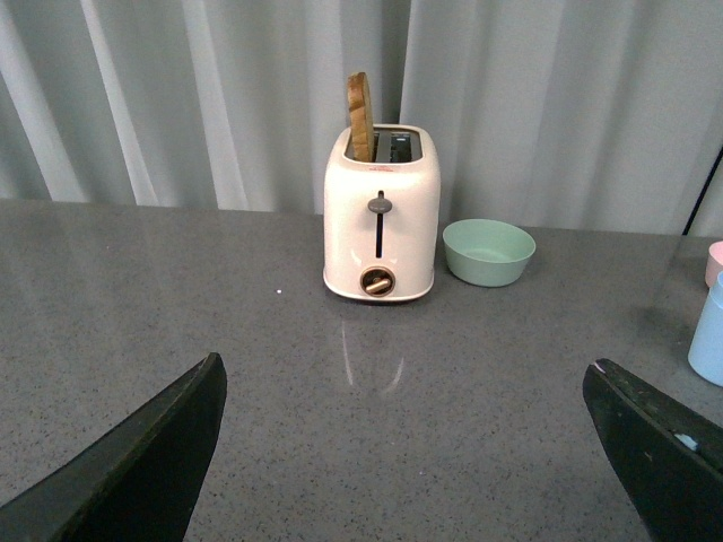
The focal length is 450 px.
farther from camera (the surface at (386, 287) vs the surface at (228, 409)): The surface at (386, 287).
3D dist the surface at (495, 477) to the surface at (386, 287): 0.23 m.
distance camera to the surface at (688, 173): 0.67 m.
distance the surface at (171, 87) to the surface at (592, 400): 0.76 m.
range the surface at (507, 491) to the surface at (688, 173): 0.60 m.
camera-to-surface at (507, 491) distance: 0.34 m.
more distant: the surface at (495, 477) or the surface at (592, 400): The surface at (495, 477).
